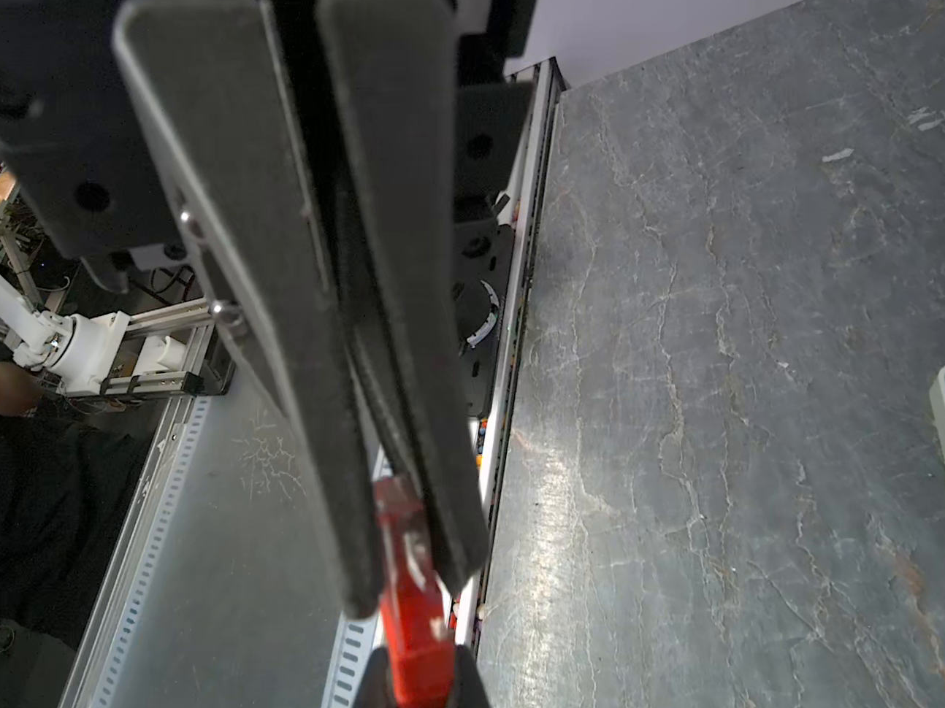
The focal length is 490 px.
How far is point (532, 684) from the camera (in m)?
0.350
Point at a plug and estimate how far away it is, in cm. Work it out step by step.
Location: (415, 658)
Endpoints: (390, 666), (453, 658)
Size in the image = √((453 − 390)² + (666 − 658)²) = 64 px
Physical size ≈ 1.0 cm
Depth = focal length × physical size ÷ size in the image = 490 × 1.0 ÷ 64 = 7.7 cm
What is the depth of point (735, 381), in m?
0.346
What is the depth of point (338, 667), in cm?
44.1
